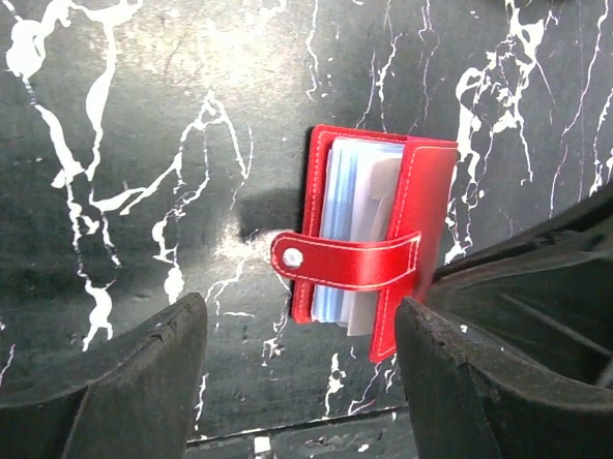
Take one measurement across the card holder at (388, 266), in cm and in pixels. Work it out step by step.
Physical span: about 7.1 cm
Edge pixels: (304, 212), (436, 260)
Span in pixels = sqrt((436 - 304)^2 + (260 - 212)^2) = 140 px
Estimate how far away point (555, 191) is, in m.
0.305
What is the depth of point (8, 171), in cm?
17.4
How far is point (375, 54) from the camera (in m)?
0.224
